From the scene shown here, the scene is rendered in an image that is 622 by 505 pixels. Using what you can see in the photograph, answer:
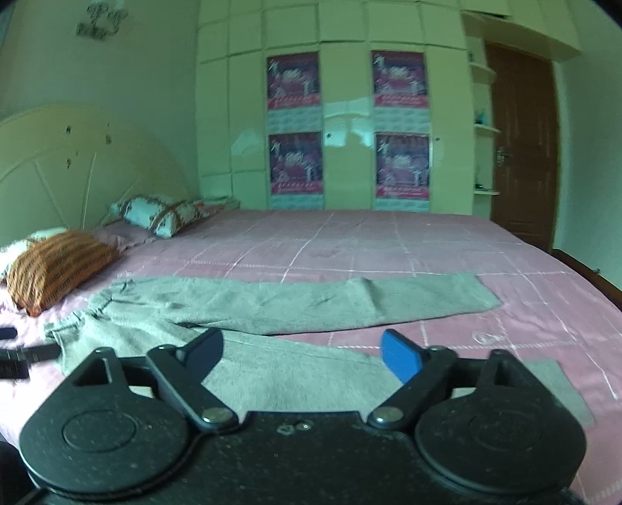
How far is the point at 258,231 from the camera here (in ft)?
3.68

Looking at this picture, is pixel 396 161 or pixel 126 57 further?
pixel 396 161

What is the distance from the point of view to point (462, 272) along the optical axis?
64.7 centimetres

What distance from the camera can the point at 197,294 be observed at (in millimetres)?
609

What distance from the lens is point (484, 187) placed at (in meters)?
2.05

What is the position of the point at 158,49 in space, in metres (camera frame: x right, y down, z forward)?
(-0.975, -1.449, 1.354)

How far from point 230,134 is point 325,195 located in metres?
0.87

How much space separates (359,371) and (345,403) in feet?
0.19

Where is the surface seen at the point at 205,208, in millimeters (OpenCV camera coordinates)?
(-523, -302, 1463)

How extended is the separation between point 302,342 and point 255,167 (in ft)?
6.10

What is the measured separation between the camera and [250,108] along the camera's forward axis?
1.89 metres

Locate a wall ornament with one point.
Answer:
[101, 19]

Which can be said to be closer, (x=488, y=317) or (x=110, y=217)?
(x=488, y=317)

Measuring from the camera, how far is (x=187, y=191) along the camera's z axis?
2008mm

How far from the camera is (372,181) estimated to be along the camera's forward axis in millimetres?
1931

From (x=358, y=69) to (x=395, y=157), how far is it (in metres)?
0.69

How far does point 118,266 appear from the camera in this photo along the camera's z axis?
797 millimetres

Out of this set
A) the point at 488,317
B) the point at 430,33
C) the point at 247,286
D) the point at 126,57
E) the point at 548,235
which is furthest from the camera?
the point at 548,235
